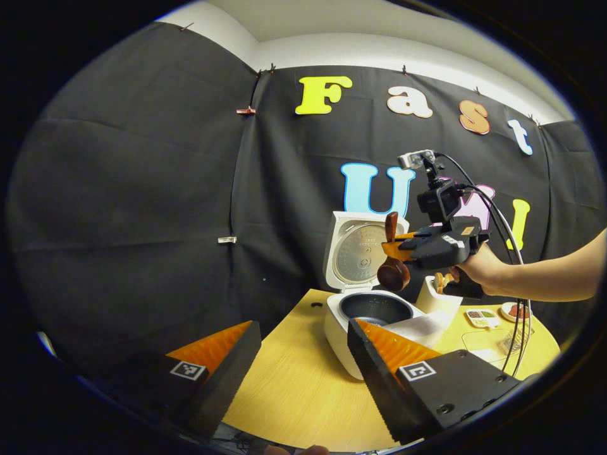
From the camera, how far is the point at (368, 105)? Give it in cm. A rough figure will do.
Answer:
79
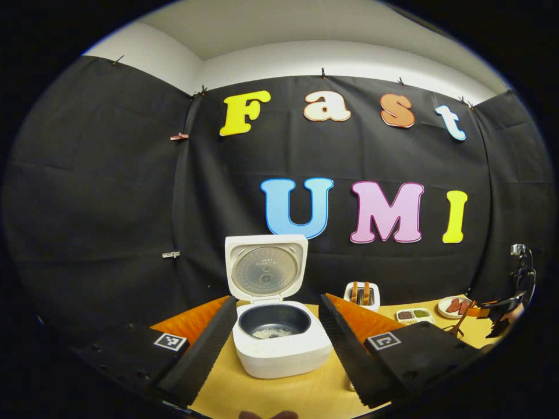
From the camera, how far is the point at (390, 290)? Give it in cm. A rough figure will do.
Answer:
68
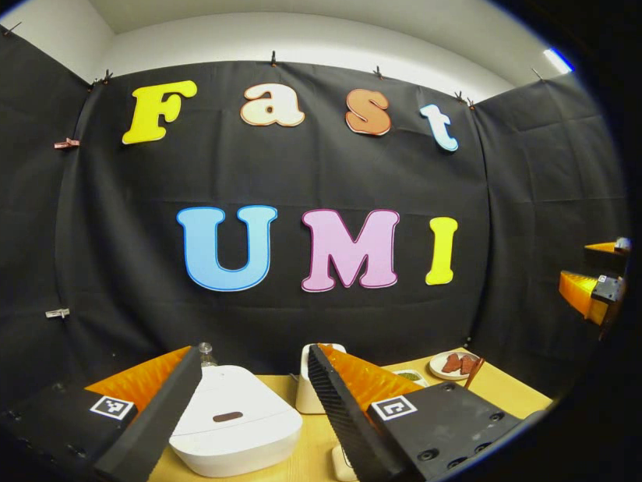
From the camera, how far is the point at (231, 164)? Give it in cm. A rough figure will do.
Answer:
75
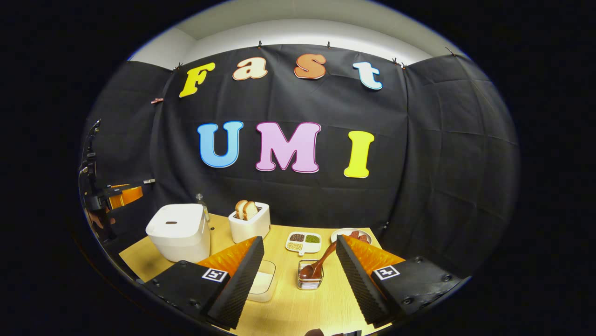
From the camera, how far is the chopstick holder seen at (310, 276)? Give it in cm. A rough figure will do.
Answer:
35
